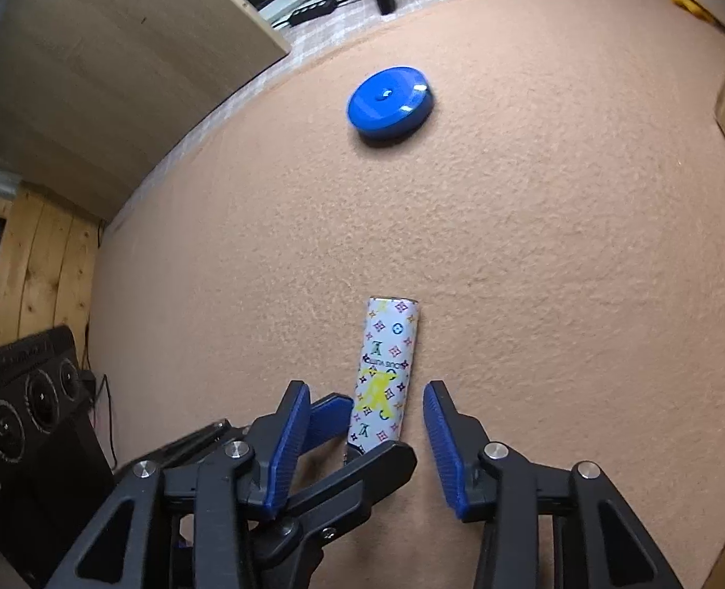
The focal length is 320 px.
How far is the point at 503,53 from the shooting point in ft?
0.430

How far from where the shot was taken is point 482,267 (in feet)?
0.405

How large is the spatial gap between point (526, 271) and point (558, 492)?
0.082m

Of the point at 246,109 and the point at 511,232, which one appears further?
the point at 246,109

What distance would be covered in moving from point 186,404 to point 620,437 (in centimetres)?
28.1

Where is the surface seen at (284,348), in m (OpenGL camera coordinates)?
(-0.043, -0.030, -0.172)

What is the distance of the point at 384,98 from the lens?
0.151m

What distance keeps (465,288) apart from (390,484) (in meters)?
0.080

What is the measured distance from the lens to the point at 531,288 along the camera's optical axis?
0.112 meters

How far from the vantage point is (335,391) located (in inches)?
5.91

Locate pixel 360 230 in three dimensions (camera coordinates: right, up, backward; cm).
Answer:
(-0.1, 3.2, -15.9)

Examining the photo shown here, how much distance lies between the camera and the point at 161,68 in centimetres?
24.3

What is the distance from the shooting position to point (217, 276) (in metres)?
0.221

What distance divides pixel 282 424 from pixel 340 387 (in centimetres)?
6.1

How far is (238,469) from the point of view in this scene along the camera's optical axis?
0.068 meters

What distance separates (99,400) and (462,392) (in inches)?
23.59

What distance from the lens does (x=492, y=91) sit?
13.2 cm

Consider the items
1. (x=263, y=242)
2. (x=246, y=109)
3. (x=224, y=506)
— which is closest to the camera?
(x=224, y=506)

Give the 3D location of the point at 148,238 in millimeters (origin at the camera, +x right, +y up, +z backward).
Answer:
(-270, 73, -335)

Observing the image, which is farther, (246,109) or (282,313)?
(246,109)

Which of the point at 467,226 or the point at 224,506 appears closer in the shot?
the point at 224,506

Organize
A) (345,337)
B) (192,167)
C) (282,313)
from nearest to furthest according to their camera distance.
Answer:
1. (345,337)
2. (282,313)
3. (192,167)

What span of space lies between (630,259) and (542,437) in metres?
0.076
